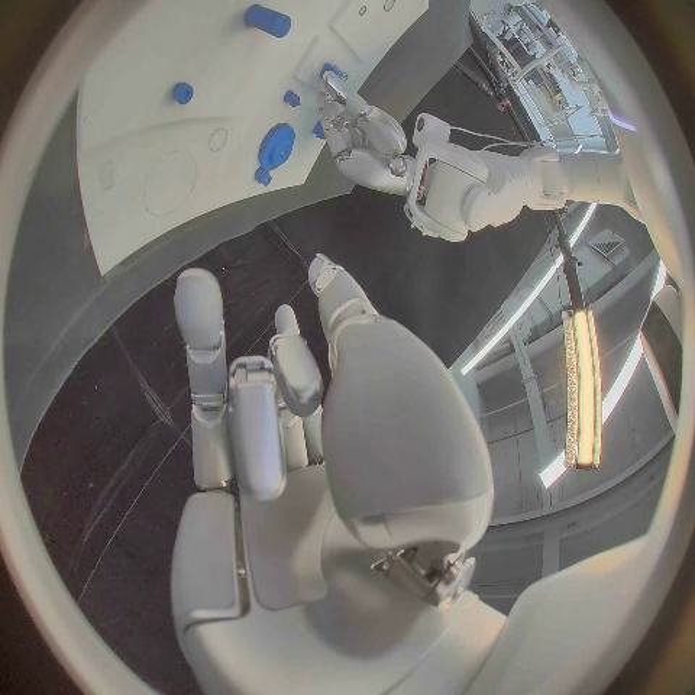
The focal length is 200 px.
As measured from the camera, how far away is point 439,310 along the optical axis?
106.3cm

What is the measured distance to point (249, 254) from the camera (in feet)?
2.53

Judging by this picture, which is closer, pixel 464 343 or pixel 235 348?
pixel 235 348

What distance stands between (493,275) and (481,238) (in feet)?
0.69

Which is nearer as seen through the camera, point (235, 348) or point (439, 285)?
point (235, 348)

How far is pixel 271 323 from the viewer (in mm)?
802

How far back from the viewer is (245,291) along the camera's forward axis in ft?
2.45

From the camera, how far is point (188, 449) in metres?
0.51

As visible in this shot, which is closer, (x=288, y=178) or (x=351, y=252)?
(x=288, y=178)

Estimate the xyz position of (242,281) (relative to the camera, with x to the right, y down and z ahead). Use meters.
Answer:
(-0.413, -0.222, 0.743)

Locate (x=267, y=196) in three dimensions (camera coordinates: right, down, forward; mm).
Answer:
(-136, -224, 304)

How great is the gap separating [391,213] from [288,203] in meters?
0.70

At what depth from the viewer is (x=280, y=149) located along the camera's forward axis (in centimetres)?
20.9

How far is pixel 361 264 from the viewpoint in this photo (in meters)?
1.01

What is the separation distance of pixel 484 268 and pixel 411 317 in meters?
0.53

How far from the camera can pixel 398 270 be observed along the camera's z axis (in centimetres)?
100.9

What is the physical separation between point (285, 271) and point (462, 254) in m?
0.98
